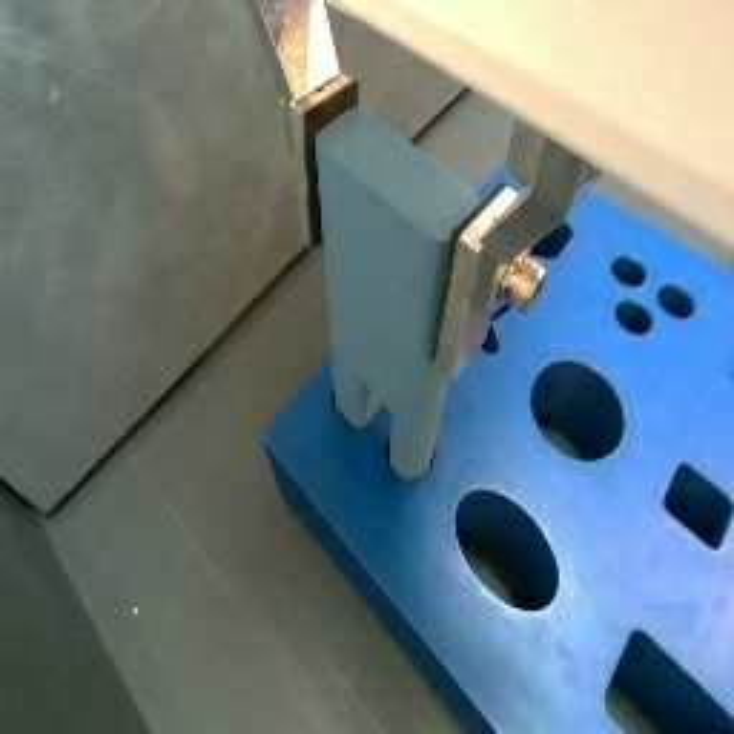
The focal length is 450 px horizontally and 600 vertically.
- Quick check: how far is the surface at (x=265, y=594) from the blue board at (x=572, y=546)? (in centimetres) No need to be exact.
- 15 centimetres
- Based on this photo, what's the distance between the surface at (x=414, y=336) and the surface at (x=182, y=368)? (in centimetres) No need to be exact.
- 21 centimetres
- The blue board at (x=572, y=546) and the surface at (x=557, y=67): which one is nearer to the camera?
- the surface at (x=557, y=67)
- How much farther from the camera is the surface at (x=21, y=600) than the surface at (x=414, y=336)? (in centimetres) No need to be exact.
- 7 centimetres
